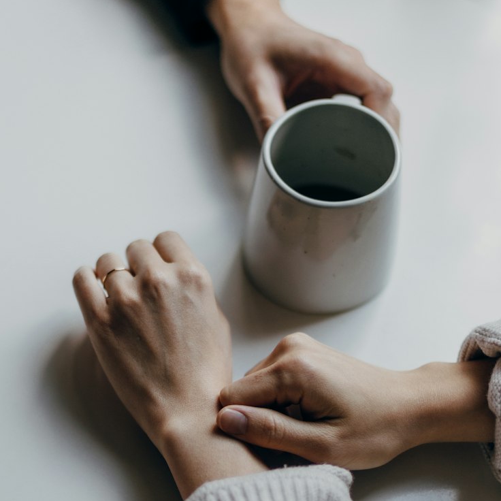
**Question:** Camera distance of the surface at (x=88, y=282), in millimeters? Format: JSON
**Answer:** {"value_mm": 722}

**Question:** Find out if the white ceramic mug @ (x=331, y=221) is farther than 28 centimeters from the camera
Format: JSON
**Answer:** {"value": true}

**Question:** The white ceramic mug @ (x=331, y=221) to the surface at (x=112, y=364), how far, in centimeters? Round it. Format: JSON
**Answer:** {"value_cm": 15}

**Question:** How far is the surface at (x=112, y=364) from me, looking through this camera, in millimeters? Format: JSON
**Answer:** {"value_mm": 706}

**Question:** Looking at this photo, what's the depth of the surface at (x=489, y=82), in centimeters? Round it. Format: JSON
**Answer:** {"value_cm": 83}

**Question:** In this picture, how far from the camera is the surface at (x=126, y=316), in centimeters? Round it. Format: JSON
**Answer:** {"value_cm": 71}

